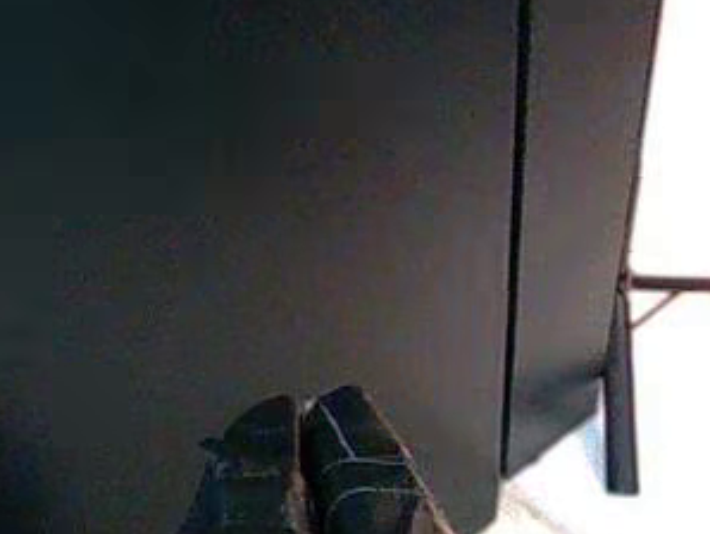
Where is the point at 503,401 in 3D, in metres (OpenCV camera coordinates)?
(0.125, 0.116, 0.855)

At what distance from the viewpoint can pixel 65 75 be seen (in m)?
0.410

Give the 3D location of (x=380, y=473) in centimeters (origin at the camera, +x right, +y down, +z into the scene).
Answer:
(0.2, 1.8, 8.5)

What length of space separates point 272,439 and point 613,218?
31.64 inches

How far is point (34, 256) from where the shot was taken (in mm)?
438

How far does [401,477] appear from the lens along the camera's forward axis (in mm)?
86

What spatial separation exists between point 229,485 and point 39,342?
409 mm

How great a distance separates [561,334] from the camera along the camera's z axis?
2.868 ft

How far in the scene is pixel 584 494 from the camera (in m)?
0.928

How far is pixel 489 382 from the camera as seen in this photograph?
81.4 centimetres

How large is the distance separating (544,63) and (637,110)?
168mm

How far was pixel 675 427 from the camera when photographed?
0.985 m

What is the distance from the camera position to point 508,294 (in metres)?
0.796

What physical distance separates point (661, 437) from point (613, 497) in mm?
90

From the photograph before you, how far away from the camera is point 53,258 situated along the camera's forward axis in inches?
17.59

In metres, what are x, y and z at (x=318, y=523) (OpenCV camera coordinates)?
(-0.003, 0.022, 0.082)

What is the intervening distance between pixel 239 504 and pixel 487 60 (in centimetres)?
57.5

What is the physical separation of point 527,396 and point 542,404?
0.034 metres
